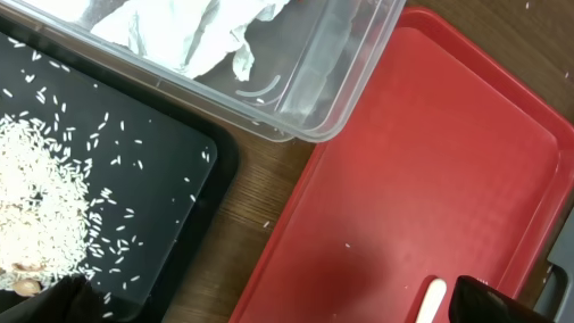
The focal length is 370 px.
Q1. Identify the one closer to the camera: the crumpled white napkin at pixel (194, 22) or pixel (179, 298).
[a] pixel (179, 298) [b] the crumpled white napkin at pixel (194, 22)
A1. [b]

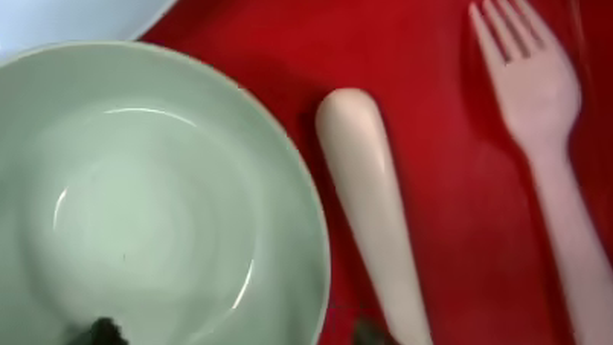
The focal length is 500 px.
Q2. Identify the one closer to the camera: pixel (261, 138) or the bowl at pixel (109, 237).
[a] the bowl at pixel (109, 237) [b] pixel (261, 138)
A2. [b]

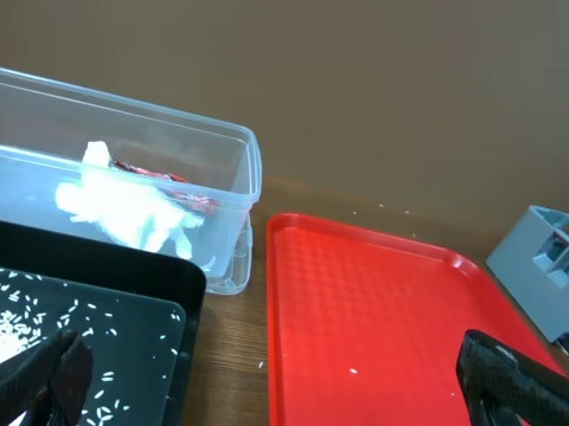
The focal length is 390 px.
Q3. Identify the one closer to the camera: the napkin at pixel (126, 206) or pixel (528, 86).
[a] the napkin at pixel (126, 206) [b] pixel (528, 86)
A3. [a]

